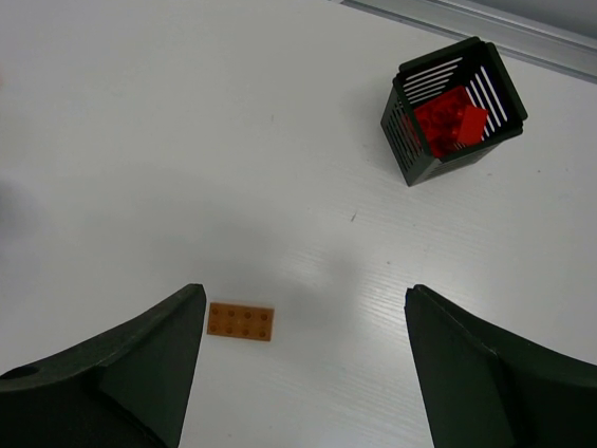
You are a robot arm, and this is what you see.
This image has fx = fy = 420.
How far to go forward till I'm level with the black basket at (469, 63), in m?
0.255m in the pointing direction.
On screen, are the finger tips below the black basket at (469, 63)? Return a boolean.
True.
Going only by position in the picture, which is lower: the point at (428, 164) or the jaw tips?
In the picture, the jaw tips appear lower than the point at (428, 164).
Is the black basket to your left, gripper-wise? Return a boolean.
False
